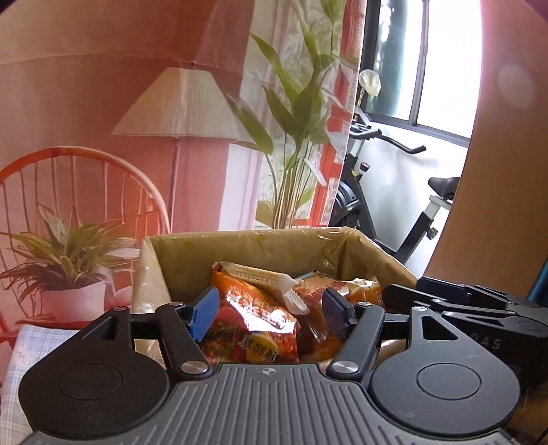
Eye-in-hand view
<question>Report the depth value at the cardboard box near (239,253). A rough figure will do.</question>
<answer>about 306 mm</answer>
<question>What's the distance to the spot at pixel (344,351) from the camera position? A rough figure will do.</question>
<answer>about 67 mm</answer>
<question>Who's closer to the camera, the spot at pixel (380,175) or the spot at pixel (314,115)?</question>
<answer>the spot at pixel (314,115)</answer>
<question>At what distance from the camera does the spot at pixel (327,185) appear? A rough figure will do.</question>
<answer>about 706 mm</answer>
<question>Which of the spot at pixel (210,15) and the spot at pixel (337,37) is the camera farther from?</question>
<answer>the spot at pixel (337,37)</answer>
<question>If I'm looking through this camera, how far away is the spot at pixel (88,258)? A rough figure will do.</question>
<answer>about 365 mm</answer>
<question>Tell me how far it is between the cardboard box near (239,253) and the spot at pixel (344,351). A rough figure will do.</question>
<answer>about 246 mm</answer>
